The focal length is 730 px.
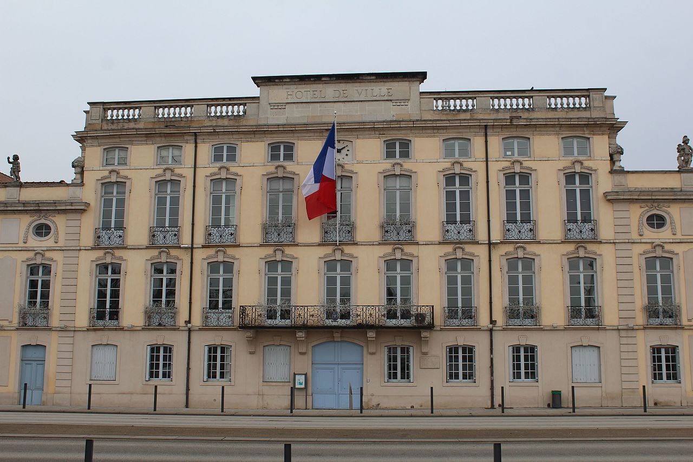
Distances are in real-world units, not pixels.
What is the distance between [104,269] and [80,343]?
2.97 meters

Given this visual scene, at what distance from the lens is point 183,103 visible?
29703 mm

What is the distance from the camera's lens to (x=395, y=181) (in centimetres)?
2858

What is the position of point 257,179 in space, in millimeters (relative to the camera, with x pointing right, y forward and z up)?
(-3508, 28922, 2047)

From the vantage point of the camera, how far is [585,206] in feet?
91.6

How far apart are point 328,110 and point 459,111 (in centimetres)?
513

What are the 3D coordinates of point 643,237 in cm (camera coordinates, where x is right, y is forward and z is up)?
(1113, 2752, -24)

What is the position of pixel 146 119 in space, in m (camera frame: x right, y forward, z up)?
(-8.11, 29.77, 4.50)

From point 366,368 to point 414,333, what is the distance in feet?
7.18

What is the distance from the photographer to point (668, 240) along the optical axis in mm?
27422

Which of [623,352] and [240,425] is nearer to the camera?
[240,425]

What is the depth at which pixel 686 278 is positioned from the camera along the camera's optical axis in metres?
27.2

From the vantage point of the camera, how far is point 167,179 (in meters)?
29.2

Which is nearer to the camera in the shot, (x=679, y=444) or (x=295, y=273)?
(x=679, y=444)

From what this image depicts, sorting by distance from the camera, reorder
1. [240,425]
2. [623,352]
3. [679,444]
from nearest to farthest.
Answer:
[679,444]
[240,425]
[623,352]

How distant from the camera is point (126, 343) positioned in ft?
92.8

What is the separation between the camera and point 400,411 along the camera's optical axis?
2598cm

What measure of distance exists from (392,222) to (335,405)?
7.18m

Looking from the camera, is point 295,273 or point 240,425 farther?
point 295,273

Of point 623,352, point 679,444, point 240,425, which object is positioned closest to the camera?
point 679,444

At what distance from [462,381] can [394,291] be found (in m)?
4.15

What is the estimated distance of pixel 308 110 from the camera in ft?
95.8

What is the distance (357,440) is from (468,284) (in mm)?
12000
